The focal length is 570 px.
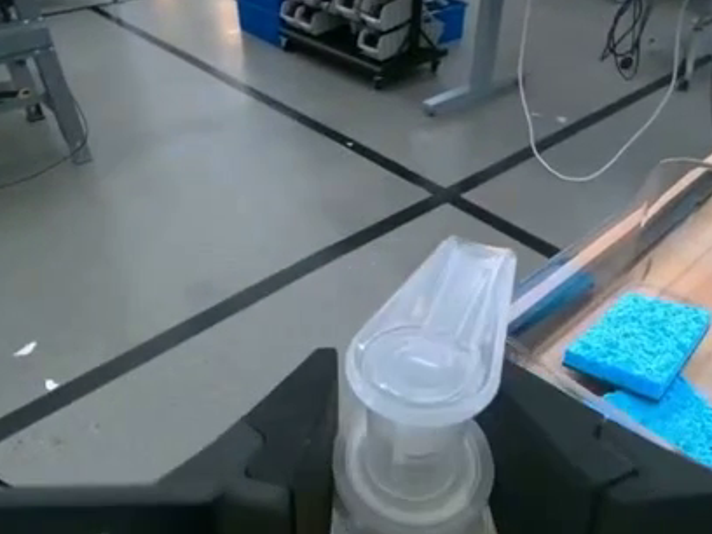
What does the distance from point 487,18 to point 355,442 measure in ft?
9.517

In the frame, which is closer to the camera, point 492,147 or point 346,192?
point 346,192

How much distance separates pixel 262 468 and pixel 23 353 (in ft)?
5.820

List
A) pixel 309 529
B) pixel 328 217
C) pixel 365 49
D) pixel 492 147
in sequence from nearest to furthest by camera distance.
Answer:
pixel 309 529 < pixel 328 217 < pixel 492 147 < pixel 365 49

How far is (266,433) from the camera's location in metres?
0.070

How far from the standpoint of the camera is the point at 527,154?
2418 mm

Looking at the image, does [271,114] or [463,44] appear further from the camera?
[463,44]

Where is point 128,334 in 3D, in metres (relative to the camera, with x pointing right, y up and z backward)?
(-0.653, -0.193, -1.614)

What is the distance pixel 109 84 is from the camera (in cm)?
304.2

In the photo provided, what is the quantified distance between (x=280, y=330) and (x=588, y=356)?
131.1 centimetres

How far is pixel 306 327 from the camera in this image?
1.628 m

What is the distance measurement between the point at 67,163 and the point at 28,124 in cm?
46.4

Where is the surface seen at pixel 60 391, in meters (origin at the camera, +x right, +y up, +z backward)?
(-0.770, -0.326, -1.457)

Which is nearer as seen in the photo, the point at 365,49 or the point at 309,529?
the point at 309,529

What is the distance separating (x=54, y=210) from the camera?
2.128 meters

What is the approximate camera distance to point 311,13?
10.381 feet

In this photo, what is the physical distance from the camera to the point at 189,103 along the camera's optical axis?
284.5cm

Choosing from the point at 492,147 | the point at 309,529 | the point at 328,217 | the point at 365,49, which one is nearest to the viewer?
the point at 309,529

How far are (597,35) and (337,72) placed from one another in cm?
172.1

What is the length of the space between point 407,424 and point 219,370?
1.494 meters

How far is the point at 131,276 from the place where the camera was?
1.820 meters

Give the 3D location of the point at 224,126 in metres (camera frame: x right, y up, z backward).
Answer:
(-0.615, 0.654, -2.654)

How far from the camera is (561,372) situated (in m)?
0.382
